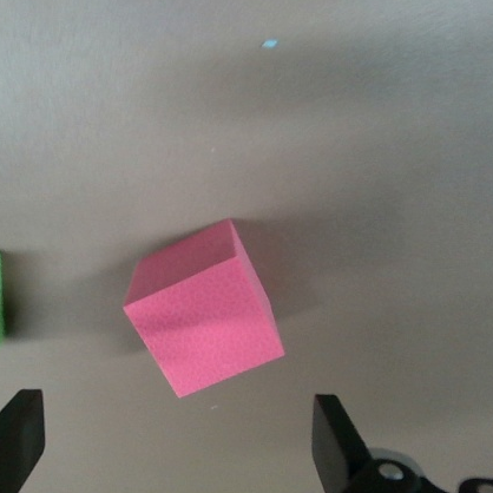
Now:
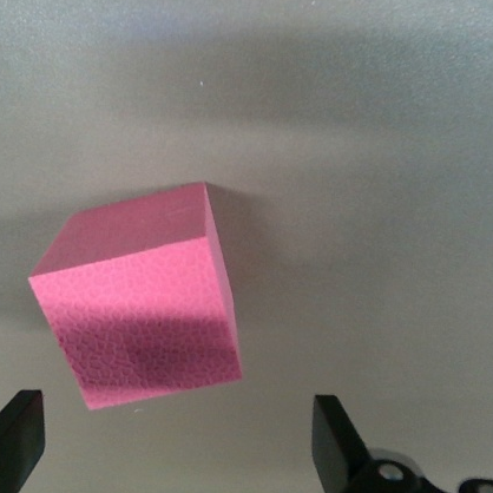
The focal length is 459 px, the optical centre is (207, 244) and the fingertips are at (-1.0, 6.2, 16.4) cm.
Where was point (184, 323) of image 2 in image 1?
[234, 319]
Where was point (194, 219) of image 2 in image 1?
[227, 246]
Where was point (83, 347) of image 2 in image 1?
[167, 350]
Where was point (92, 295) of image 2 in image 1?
[168, 311]
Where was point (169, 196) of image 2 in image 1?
[206, 233]
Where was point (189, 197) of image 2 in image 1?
[220, 231]
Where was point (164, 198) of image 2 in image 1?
[203, 235]
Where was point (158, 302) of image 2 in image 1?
[214, 308]
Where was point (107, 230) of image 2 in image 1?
[168, 265]
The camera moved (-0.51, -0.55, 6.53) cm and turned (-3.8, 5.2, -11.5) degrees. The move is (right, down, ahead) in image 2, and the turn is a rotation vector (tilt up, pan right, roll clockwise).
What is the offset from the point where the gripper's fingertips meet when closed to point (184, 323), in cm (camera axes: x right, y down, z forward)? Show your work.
Same point in image 1: (234, 319)
Lens distortion: small
Without the rotation = (234, 319) rotated by (3.8, -5.2, 11.5) degrees = (180, 288)
Shift in y = 288 - 323 = -35 px
Pixels from centre = 288 - 244 = 44 px
Depth = (focal length × move down - pixels from centre × move ahead) / shift = (459 × (-0.55) - 44 × 6.53) / (-35) = (-252.45 - 287.32) / (-35) = -539.77 / (-35) = 15.4 cm
Right of the camera = (x - centre x) × depth / focal length = (184 - 207) × 15.4 / 459 = -0.8 cm
Down from the camera = (y - centre y) × depth / focal length = (323 - 244) × 15.4 / 459 = 2.7 cm
Offset = (right, down, depth) - fingertips = (-0.8, 2.7, 15.4) - (-1.0, 6.2, 16.4) = (0.2, -3.5, -1.0) cm
Between the fingers? no
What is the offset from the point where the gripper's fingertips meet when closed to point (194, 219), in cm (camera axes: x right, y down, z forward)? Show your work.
Same point in image 1: (227, 246)
Lens distortion: small
Without the rotation = (227, 246) rotated by (3.8, -5.2, 11.5) degrees = (188, 215)
Shift in x = 188 - 194 = -6 px, too small to triangulate
Estimated depth ≈ 15.9 cm
Right of the camera = (x - centre x) × depth / focal length = (194 - 207) × 15.9 / 459 = -0.5 cm
Down from the camera = (y - centre y) × depth / focal length = (219 - 244) × 15.9 / 459 = -0.9 cm
Offset = (right, down, depth) - fingertips = (-0.5, -0.9, 15.9) - (-1.0, 6.2, 16.4) = (0.5, -7.1, -0.5) cm
Between the fingers? no
